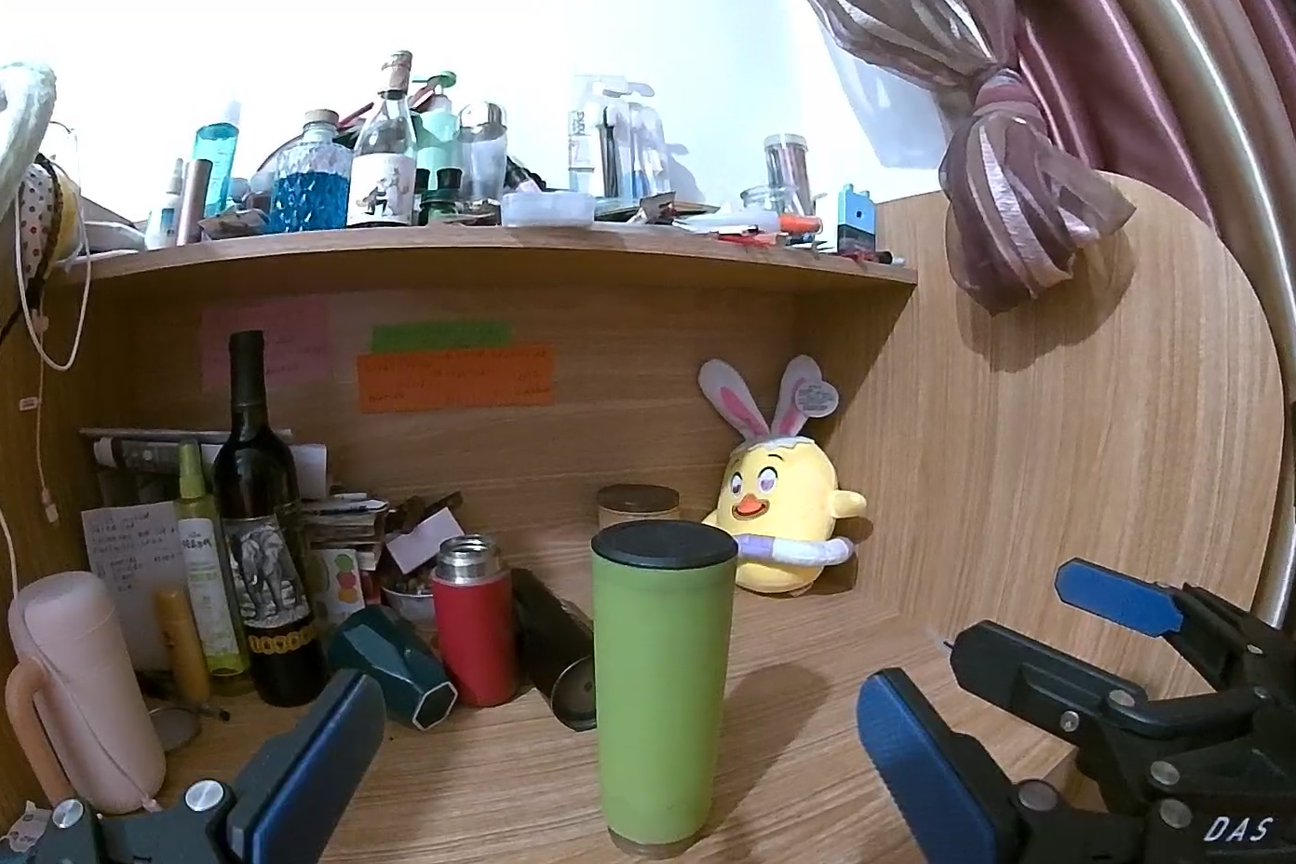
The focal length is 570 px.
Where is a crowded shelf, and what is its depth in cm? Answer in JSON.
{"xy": [492, 241], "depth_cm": 35.4}
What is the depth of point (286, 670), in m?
0.388
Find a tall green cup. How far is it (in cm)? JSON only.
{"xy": [662, 693], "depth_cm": 24.6}
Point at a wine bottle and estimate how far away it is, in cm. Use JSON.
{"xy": [260, 544], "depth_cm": 36.0}
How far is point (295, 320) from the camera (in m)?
0.498
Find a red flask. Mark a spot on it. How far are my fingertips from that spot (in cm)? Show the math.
Where the fingertips would meet: pixel (620, 663), depth ≈ 13.1 cm
Red flask: pixel (474, 623), depth ≈ 40.5 cm
Ahead = object depth − fingertip depth = 40.5 − 13.1 = 27.4 cm
Right of the fingertips ≈ -10.8 cm
Down from the fingertips ≈ 4.5 cm
Total distance = √(ahead² + right² + down²) = √(27.4² + (-10.8)² + 4.5²) = 29.8 cm
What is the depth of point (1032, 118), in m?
0.282
